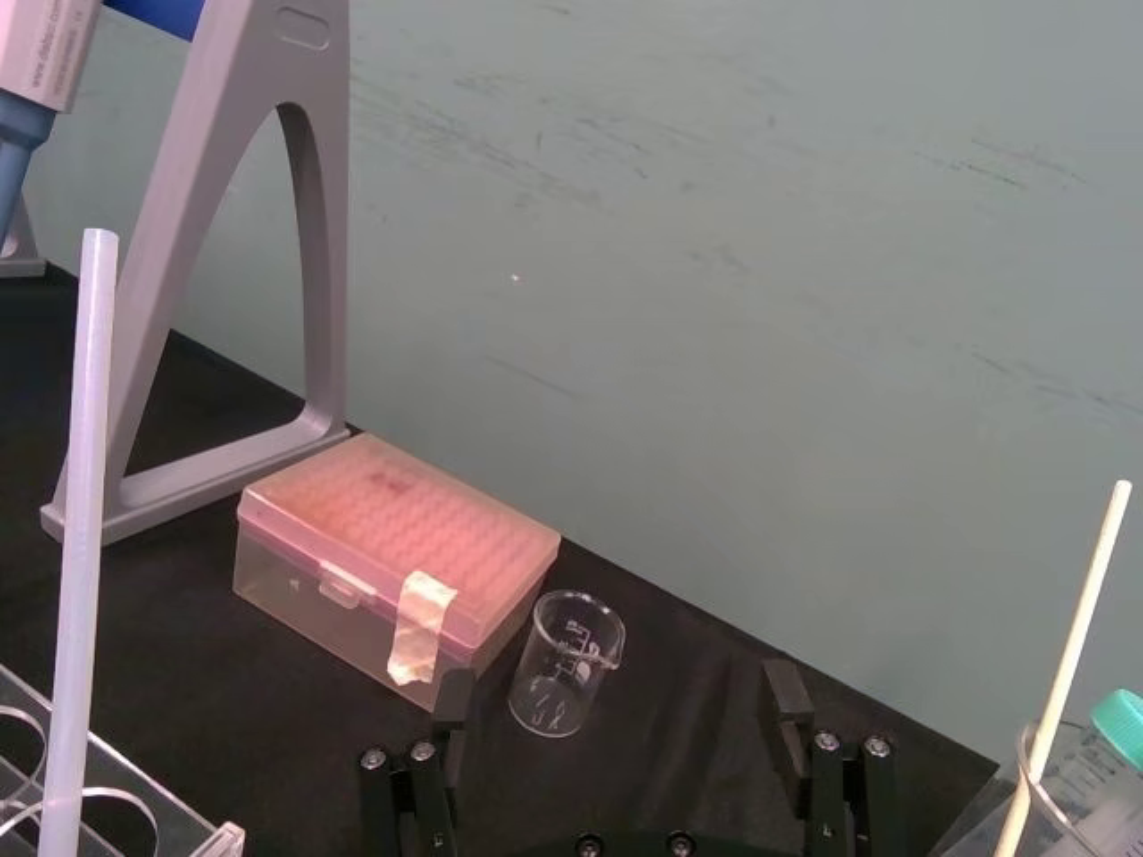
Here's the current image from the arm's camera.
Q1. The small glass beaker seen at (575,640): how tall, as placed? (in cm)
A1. 4.7 centimetres

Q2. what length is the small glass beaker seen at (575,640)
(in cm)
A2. 6.1 centimetres

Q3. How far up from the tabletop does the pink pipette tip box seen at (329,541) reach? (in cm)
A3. 5.2 centimetres

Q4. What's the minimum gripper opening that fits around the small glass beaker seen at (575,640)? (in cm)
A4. 3.3 centimetres

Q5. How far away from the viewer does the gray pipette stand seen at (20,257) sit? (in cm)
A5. 48.8 centimetres

